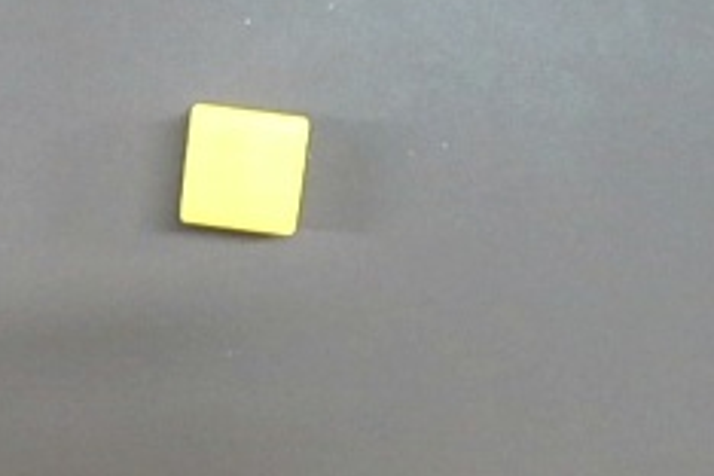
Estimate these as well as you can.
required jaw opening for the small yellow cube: 5 cm
